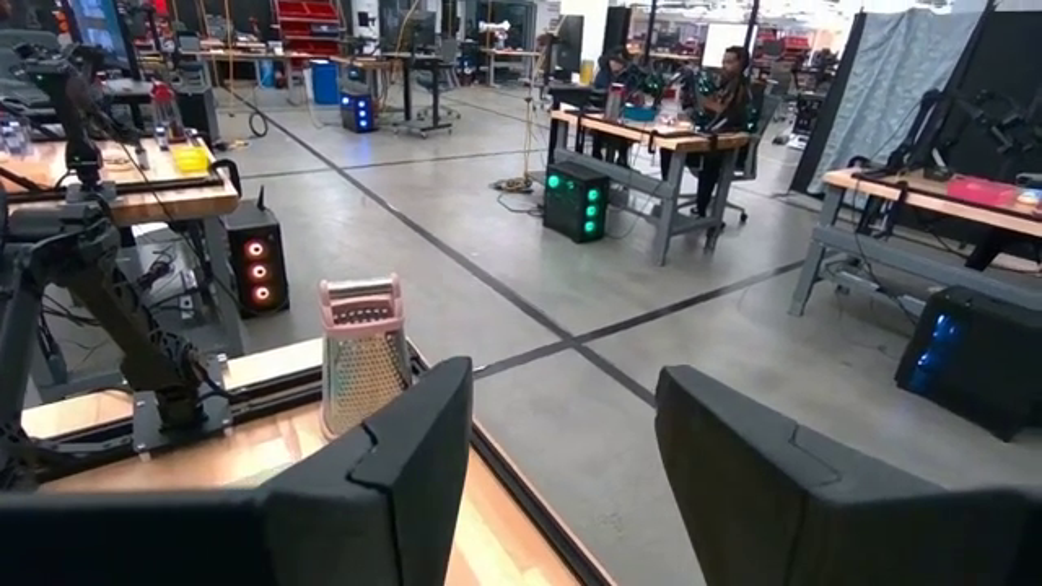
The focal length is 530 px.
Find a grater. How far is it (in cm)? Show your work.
Pixel: (367, 375)
Opposite edges: (325, 356), (408, 355)
Apparent size = √((408 − 325)² + (356 − 355)²) = 83 px
Actual size ≈ 12.0 cm
Depth = focal length × actual size ÷ apparent size = 530 × 12.0 ÷ 83 = 76.6 cm
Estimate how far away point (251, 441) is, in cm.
78.2
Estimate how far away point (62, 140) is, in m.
2.08
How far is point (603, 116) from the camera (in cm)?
358.8
